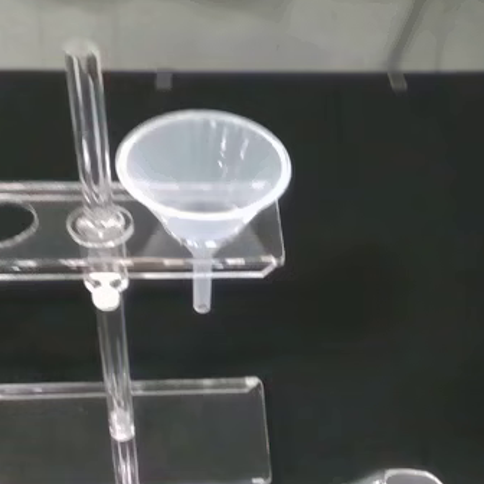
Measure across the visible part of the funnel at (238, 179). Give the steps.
Actual size: about 7.7 cm
Edge pixels: (163, 224), (285, 152)
Size in the image = sqrt((285 - 163)^2 + (224 - 152)^2) = 142 px
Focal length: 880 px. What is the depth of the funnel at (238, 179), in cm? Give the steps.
Distance = focal length * actual size / size in the image = 880 * 7.7 / 142 = 47.7 cm
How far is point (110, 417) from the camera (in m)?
0.582
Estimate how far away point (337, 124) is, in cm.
94.5
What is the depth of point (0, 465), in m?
0.583
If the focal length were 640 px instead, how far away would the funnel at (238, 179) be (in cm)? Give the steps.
Distance = focal length * actual size / size in the image = 640 * 7.7 / 142 = 34.7 cm
